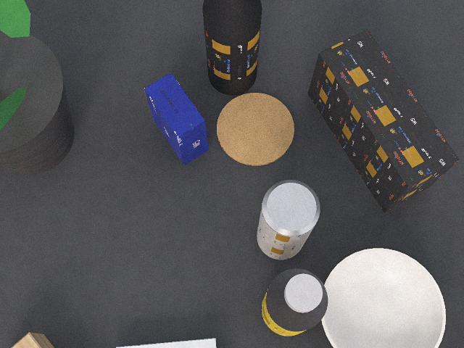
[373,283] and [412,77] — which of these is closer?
[373,283]

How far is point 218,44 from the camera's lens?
0.605m

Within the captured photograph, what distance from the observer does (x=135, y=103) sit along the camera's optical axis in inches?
27.86

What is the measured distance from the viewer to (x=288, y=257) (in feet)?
2.090

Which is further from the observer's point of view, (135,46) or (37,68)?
(135,46)

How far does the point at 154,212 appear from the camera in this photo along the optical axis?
0.665m

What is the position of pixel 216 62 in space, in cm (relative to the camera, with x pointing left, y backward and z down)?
(1.7, -64.6, -12.3)

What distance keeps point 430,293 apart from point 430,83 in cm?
26.1

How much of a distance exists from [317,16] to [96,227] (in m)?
0.379

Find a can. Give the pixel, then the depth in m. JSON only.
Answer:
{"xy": [287, 218], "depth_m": 0.525}

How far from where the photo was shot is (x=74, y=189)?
67.4 centimetres

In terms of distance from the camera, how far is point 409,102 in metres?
0.598

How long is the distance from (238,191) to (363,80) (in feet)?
0.610

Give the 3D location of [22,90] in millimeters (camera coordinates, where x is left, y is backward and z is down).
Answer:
(179, -500, -71)

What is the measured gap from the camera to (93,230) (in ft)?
2.162

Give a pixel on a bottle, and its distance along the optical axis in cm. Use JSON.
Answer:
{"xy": [293, 302], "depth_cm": 47.0}

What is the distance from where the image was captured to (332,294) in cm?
62.0

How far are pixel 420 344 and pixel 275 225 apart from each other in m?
0.217

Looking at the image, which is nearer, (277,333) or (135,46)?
(277,333)
